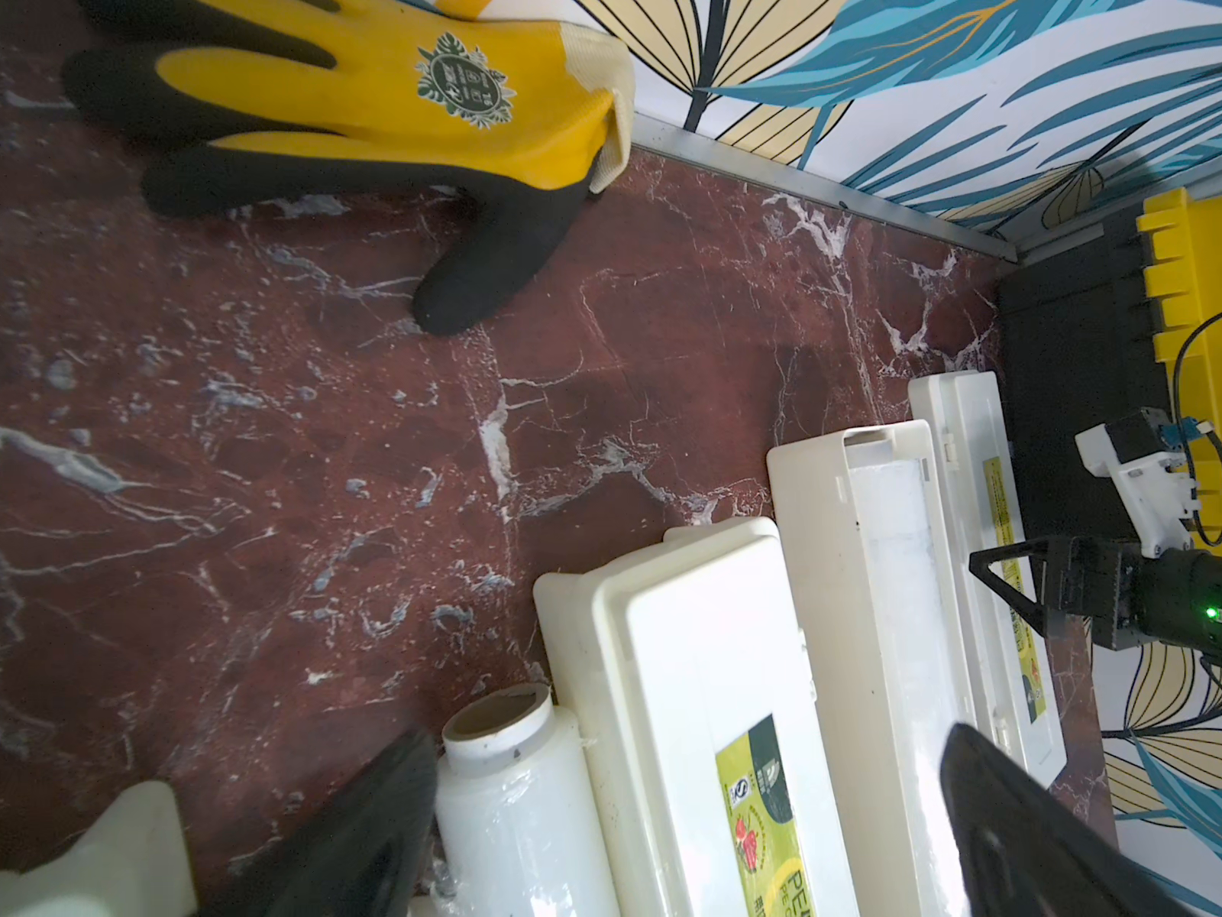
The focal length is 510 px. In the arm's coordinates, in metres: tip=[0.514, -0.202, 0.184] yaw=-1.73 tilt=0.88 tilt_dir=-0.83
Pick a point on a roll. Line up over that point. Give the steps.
Roll: at (512, 804)
Going straight down, the gripper lands at: (464, 643)
Offset right in the image ≈ 0.006 m
Offset up in the image ≈ -0.045 m
Image right, in the arm's axes = (cos(yaw), sin(yaw)) = (cos(-1.73), sin(-1.73)) = (-0.159, -0.987)
Image up, in the arm's axes = (-sin(yaw), cos(yaw)) = (0.987, -0.159)
Move = offset right × image right + offset up × image up = 0.006 × (-0.159, -0.987) + (-0.045) × (0.987, -0.159) = (-0.045, 0.001) m
New position = tip + move = (0.514, -0.202) + (-0.045, 0.001) = (0.469, -0.201) m
Length of the move = √((-0.045)² + 0.001²) = 0.045 m
Lined up already (within 0.02 m)? 0.045 ≥ 0.02, so no
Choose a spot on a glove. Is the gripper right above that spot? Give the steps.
Glove: at (349, 93)
Going straight down, the gripper lands at: (464, 643)
Offset right in the image ≈ -0.062 m
Offset up in the image ≈ 0.199 m
Image right, in the arm's axes = (cos(yaw), sin(yaw)) = (cos(-1.73), sin(-1.73)) = (-0.159, -0.987)
Image up, in the arm's axes = (-sin(yaw), cos(yaw)) = (0.987, -0.159)
Move = offset right × image right + offset up × image up = -0.062 × (-0.159, -0.987) + 0.199 × (0.987, -0.159) = (0.206, 0.030) m
New position = tip + move = (0.514, -0.202) + (0.206, 0.030) = (0.720, -0.172) m
Length of the move = √(0.206² + 0.030²) = 0.208 m
Lined up (within 0.02 m)? 0.208 ≥ 0.02, so no
